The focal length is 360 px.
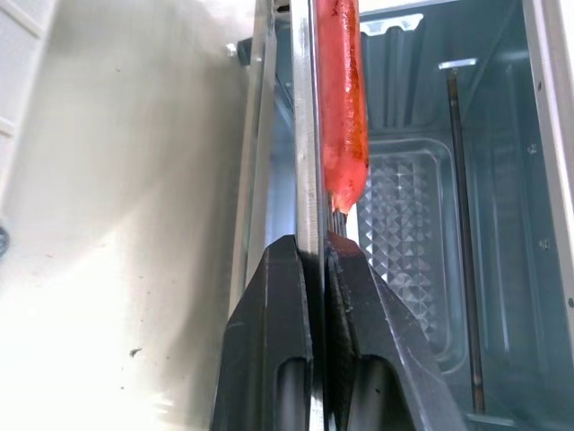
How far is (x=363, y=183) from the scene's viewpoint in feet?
0.345

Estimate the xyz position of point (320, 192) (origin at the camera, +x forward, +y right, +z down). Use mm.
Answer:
(81, 9, -5)

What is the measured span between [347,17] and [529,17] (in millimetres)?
126

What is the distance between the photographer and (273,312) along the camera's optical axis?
0.202 ft

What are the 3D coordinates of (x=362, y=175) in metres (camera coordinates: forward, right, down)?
(0.103, 0.023, -0.012)

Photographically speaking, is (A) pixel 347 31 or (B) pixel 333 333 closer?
(B) pixel 333 333

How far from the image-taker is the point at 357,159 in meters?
0.101

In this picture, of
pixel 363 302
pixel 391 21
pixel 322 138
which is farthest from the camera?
pixel 391 21

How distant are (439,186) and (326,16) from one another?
24.0 centimetres

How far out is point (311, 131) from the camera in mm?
85

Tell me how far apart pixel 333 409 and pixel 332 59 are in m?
0.090

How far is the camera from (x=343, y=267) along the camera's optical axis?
2.78 inches

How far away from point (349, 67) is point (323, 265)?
0.063 metres

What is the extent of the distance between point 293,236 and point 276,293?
0.024 m

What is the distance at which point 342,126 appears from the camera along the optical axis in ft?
0.334

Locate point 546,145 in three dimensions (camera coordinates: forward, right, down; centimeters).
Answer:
(15.5, 11.7, -3.1)

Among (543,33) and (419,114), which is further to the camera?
(419,114)

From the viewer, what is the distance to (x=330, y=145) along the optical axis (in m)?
0.102

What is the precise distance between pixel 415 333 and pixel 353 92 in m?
0.071

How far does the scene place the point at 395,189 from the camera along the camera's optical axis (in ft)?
1.034

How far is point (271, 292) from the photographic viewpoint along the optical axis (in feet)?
0.214

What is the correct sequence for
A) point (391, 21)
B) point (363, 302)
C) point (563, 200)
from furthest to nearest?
point (391, 21), point (563, 200), point (363, 302)
